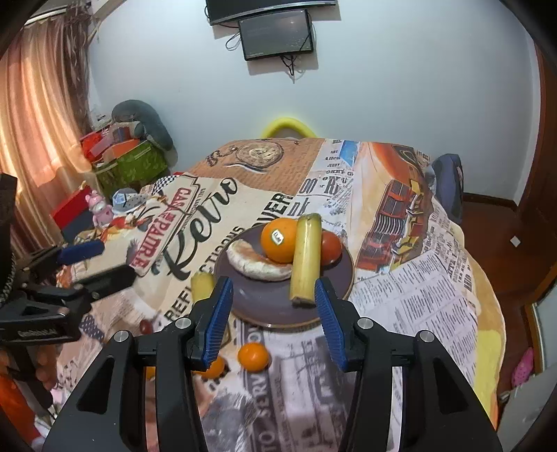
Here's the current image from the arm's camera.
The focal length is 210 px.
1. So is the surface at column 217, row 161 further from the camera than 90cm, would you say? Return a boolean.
false
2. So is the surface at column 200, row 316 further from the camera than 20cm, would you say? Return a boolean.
false
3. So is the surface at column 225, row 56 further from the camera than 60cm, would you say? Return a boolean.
true
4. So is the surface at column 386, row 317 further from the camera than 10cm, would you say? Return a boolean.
true
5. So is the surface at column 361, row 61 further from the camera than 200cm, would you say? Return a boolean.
false
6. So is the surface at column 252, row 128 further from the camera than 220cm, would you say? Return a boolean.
false
